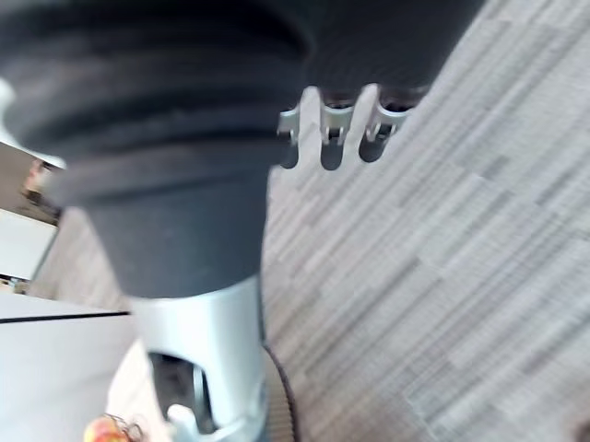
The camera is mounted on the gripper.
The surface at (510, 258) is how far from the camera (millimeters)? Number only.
545
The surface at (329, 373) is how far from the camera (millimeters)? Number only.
722
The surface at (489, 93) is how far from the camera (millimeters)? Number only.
690
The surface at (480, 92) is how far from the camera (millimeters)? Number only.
708
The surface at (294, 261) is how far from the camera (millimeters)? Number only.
968
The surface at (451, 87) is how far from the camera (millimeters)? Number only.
773
